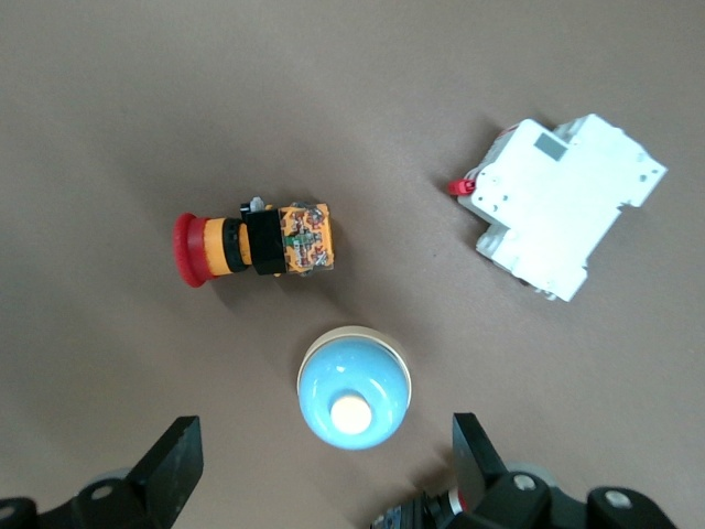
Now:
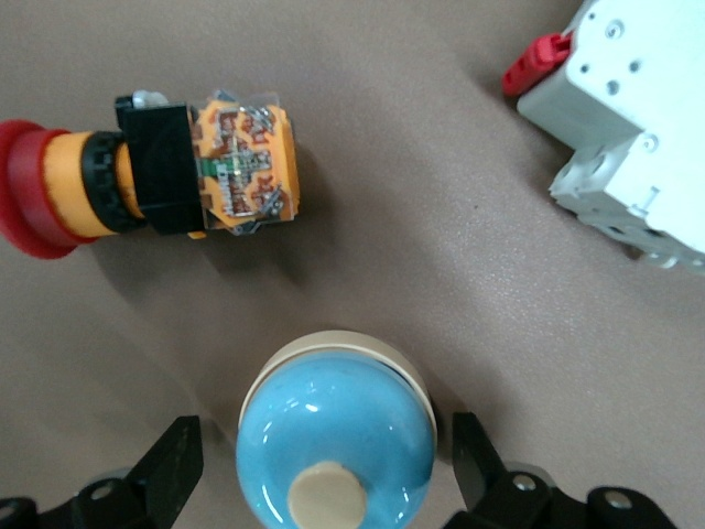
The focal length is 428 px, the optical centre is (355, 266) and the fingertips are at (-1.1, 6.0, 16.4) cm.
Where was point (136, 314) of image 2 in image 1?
[234, 316]
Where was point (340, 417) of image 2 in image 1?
[356, 373]
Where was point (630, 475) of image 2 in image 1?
[525, 410]
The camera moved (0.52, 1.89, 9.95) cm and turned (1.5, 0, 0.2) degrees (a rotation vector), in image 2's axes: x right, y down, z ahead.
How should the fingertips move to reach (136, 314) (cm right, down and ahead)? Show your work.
Same point in image 1: (234, 316)
Lens distortion: small
Corrected for the turn = (234, 316) rotated by (-1.5, 0, -0.2) degrees = (234, 328)
Disparity in x = 234 - 136 = 98 px
Pixels from centre = 234 - 355 = -121 px
Depth = (focal length × move right - pixels from centre × move ahead) / disparity = (428 × 0.52 - (-121) × 9.95) / 98 = (222.56 - (-1203.95)) / 98 = 1426.51 / 98 = 14.6 cm
Right of the camera = (x - centre x) × depth / focal length = (136 - 355) × 14.6 / 428 = -7.5 cm
Down from the camera = (y - centre y) × depth / focal length = (314 - 266) × 14.6 / 428 = 1.6 cm
From the fingertips = (right, down, depth) - fingertips = (-7.5, 1.6, 14.6) - (-1.1, 6.0, 16.4) = (-6.4, -4.4, -1.8) cm
If I closed now, would that point be between the fingertips? no
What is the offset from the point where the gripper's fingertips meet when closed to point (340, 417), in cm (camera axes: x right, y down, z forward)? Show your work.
Same point in image 1: (356, 373)
Lens distortion: small
Corrected for the turn = (356, 373) rotated by (-1.5, 0, -0.2) degrees = (356, 385)
Disparity in y = 385 - 417 = -32 px
Pixels from centre = 385 - 266 = 119 px
Depth = (focal length × move down - pixels from centre × move ahead) / disparity = (428 × 1.89 - 119 × 9.95) / (-32) = (808.92 - 1184.05) / (-32) = -375.13 / (-32) = 11.7 cm
Right of the camera = (x - centre x) × depth / focal length = (340 - 355) × 11.7 / 428 = -0.4 cm
Down from the camera = (y - centre y) × depth / focal length = (417 - 266) × 11.7 / 428 = 4.1 cm
From the fingertips = (right, down, depth) - fingertips = (-0.4, 4.1, 11.7) - (-1.1, 6.0, 16.4) = (0.7, -1.9, -4.7) cm
If I closed now, would that point be between the fingertips? no
